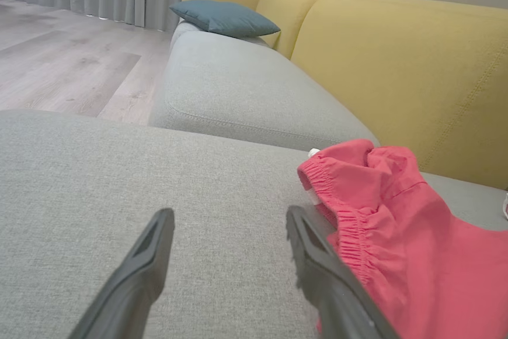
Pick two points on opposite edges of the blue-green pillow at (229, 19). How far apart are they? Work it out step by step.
Real size ≈ 66.0 cm
Endpoints: (170, 6), (279, 30)
Size in the image = √((279 - 170)² + (30 - 6)²) = 112 px
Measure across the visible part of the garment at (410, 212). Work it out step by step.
Real size ≈ 20.7 cm
Endpoints: (355, 140), (504, 337)
Size in the image = √((504 - 355)² + (337 - 140)²) = 247 px
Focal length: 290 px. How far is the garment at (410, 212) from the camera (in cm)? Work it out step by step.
Depth = focal length · real size / size in the image = 290 · 20.7 / 247 = 24.3 cm
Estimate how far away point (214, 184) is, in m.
0.31
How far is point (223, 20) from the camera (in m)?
1.49
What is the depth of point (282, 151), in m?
0.44
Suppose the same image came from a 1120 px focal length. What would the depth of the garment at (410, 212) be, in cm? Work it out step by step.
Depth = focal length · real size / size in the image = 1120 · 20.7 / 247 = 93.9 cm
